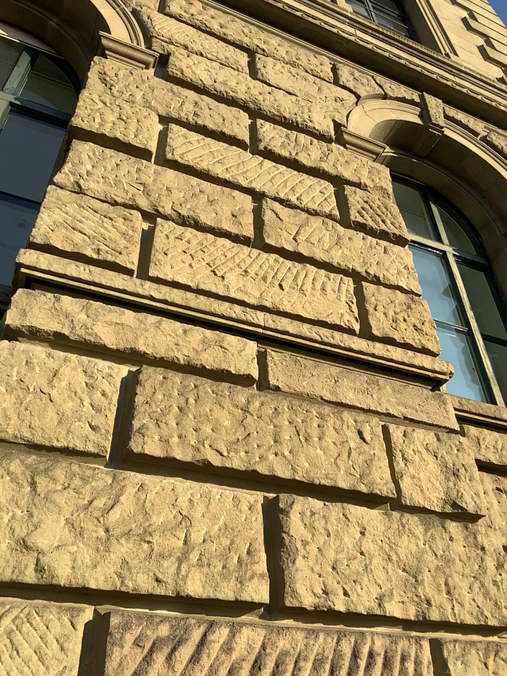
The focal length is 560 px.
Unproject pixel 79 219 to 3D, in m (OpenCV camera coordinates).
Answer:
(-0.88, -0.57, 2.86)

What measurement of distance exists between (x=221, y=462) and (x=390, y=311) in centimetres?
160

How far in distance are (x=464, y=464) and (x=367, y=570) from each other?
36.6 inches

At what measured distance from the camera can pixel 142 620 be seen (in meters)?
1.84

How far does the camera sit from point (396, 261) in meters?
3.76

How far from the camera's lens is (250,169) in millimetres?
3826

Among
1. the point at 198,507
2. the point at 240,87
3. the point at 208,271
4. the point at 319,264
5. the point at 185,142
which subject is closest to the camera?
the point at 198,507

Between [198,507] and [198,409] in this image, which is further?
[198,409]

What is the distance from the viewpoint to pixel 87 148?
329 centimetres

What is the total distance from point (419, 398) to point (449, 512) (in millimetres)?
667

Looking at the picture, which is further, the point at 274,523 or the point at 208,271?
the point at 208,271

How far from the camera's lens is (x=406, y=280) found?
368cm

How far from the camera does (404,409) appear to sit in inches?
119

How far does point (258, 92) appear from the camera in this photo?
455 centimetres

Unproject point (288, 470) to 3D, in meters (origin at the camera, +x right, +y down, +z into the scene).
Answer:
(0.15, 0.61, 2.46)

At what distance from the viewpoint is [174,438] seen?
7.60 feet

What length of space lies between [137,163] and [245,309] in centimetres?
117

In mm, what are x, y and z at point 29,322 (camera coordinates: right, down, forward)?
(-958, -39, 2414)

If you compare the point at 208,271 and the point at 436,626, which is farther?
the point at 208,271

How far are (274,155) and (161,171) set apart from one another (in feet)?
3.25

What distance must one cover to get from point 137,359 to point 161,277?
0.55m

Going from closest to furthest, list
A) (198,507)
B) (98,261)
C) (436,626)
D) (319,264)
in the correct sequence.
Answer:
(198,507) → (436,626) → (98,261) → (319,264)

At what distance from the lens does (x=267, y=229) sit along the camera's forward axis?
137 inches
